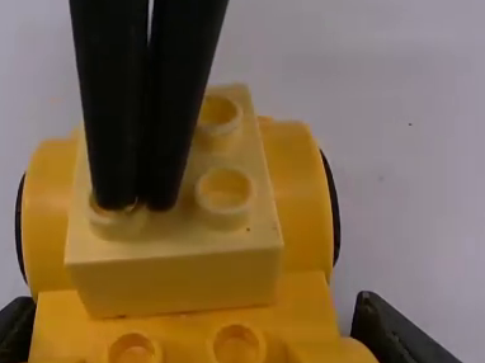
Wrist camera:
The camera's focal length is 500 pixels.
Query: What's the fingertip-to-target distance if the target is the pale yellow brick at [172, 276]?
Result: 26 millimeters.
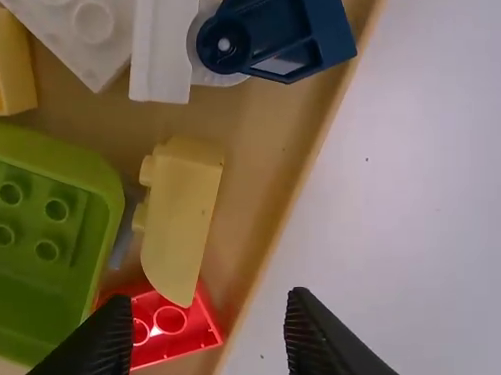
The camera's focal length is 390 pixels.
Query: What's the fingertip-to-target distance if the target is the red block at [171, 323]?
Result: 65 millimeters.
